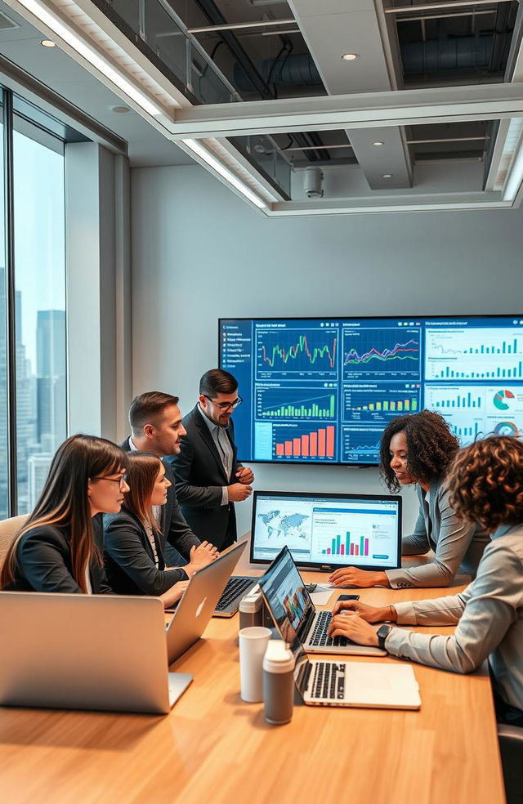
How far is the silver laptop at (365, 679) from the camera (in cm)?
181.1
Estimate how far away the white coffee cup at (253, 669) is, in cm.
172.5
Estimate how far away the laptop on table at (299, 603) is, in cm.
206.1
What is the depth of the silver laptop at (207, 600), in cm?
197.0
